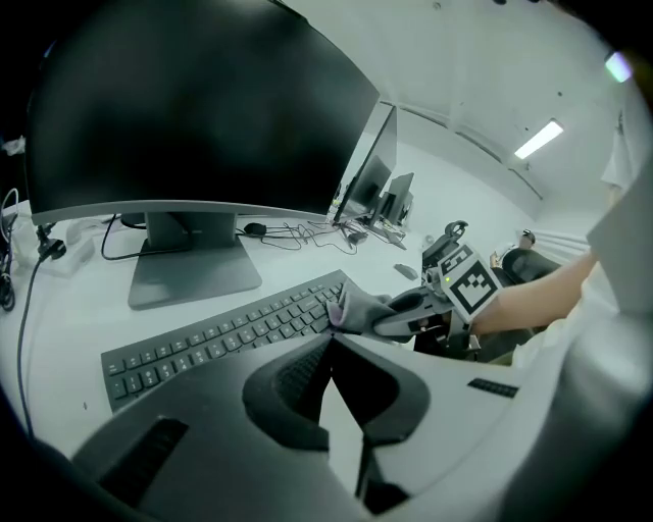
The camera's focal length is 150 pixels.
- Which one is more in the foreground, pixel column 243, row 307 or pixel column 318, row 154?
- Pixel column 243, row 307
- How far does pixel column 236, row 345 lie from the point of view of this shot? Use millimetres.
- Approximately 143 millimetres
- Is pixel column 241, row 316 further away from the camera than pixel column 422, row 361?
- Yes
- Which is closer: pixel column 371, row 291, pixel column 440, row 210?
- Pixel column 371, row 291
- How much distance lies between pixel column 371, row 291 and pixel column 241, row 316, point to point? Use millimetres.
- Approximately 321 millimetres
